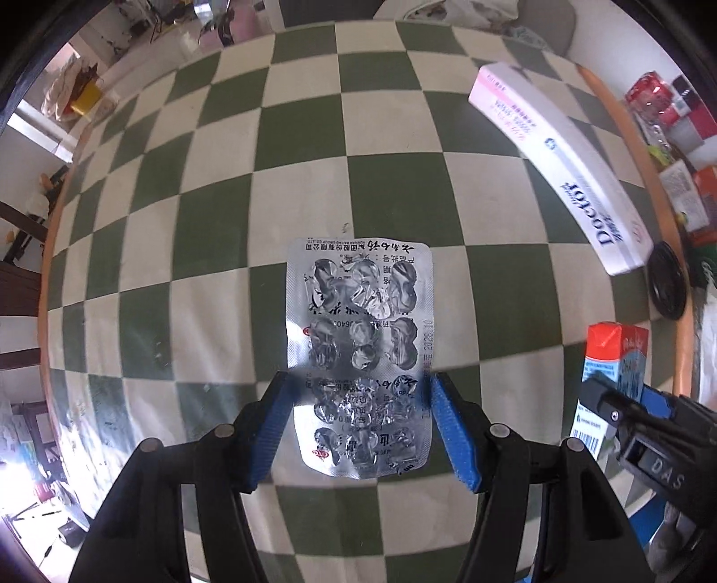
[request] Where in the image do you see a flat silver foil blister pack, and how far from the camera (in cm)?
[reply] (361, 332), 12 cm
